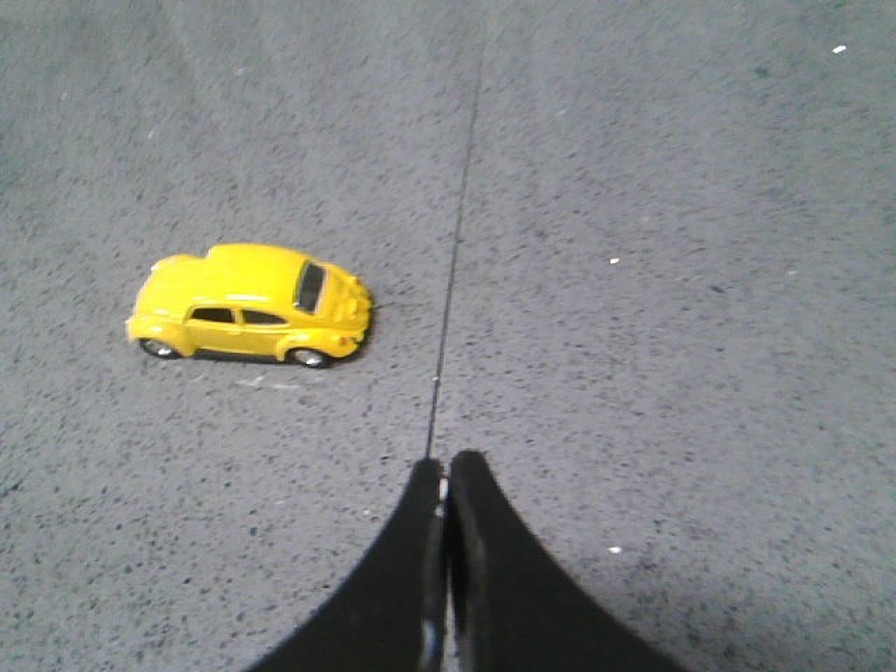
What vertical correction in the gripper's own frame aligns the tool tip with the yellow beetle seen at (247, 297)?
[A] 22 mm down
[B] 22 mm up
[A]
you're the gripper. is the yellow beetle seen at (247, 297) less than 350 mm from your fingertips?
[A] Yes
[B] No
[A]
